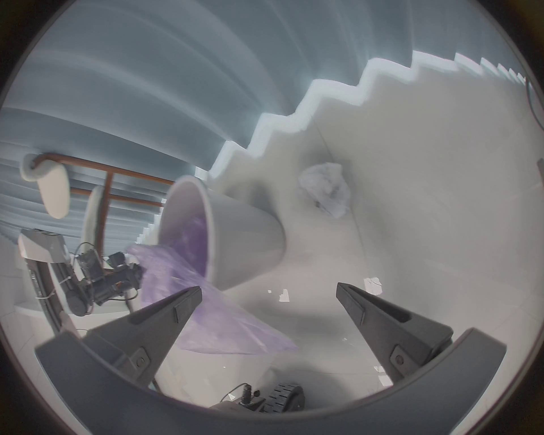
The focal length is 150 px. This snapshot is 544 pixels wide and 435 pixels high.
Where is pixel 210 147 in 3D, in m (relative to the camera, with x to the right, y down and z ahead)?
(-0.234, -0.273, 0.509)

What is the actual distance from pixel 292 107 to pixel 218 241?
400mm

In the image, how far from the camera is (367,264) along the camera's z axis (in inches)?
10.27

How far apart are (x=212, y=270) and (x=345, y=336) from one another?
1.071ft

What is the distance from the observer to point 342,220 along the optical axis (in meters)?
0.302

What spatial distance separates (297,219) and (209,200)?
0.771ft

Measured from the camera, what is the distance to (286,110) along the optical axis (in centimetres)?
35.5

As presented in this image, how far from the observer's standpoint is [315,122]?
35.6 centimetres

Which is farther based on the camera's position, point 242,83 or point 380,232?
point 242,83

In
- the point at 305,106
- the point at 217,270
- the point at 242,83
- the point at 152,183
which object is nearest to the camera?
the point at 217,270

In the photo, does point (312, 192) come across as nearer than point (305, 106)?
Yes

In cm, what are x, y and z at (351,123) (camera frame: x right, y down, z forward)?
(20.0, -23.7, 30.1)

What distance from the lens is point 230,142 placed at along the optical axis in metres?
0.540

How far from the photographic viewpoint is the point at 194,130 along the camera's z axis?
0.422 meters

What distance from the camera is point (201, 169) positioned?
64.7cm

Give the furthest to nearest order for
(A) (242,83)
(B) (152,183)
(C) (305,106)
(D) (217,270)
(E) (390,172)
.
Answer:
1. (B) (152,183)
2. (C) (305,106)
3. (A) (242,83)
4. (E) (390,172)
5. (D) (217,270)

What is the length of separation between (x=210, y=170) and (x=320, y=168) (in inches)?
18.79

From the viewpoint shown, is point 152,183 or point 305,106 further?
point 152,183

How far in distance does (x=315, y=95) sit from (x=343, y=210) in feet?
1.216

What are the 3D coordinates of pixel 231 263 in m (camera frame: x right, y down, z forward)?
(-0.056, 0.063, 0.194)

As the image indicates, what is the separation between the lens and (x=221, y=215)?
0.625 ft

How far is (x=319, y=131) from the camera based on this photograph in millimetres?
348

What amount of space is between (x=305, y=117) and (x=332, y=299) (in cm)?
48.6
